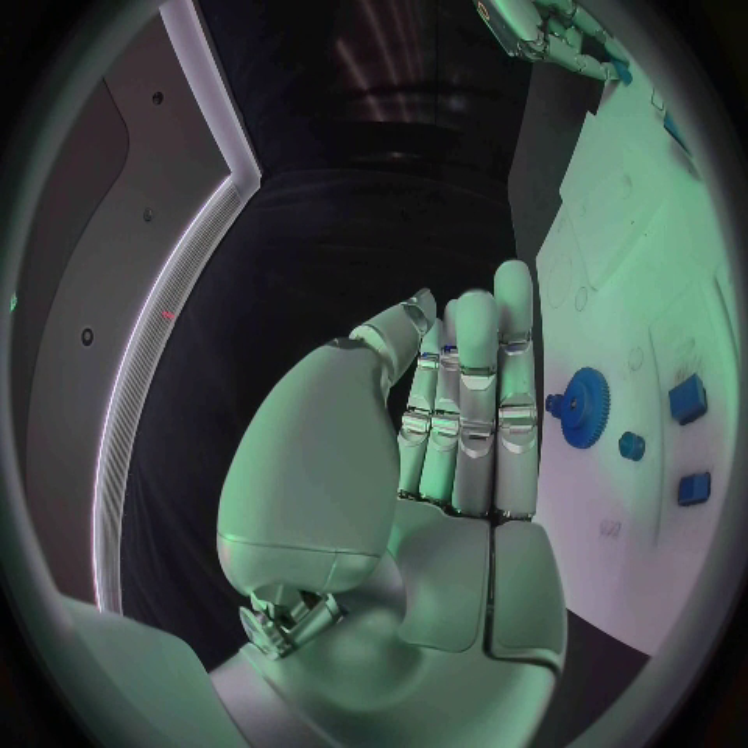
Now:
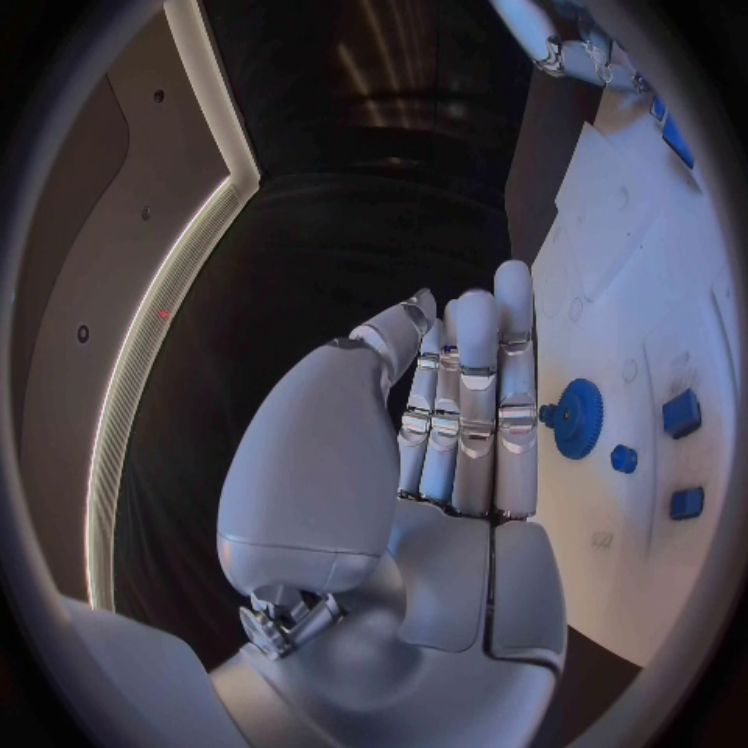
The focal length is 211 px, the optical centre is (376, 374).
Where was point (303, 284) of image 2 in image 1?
[306, 280]
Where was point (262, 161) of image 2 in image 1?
[263, 159]
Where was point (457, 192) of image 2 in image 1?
[459, 185]
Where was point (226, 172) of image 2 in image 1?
[227, 171]
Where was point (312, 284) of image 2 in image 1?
[315, 280]
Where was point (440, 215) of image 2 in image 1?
[442, 209]
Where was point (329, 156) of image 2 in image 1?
[330, 152]
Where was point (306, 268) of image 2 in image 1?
[309, 265]
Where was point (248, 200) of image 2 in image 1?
[250, 198]
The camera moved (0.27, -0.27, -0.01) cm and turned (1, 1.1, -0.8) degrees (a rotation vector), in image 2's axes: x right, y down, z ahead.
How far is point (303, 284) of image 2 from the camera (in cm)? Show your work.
In image 1: (306, 280)
Lens distortion: too large to triangulate
Estimated depth ≈ 81.9 cm
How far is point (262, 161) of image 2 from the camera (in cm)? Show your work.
In image 1: (263, 159)
Lens distortion: too large to triangulate
Estimated depth ≈ 113.0 cm
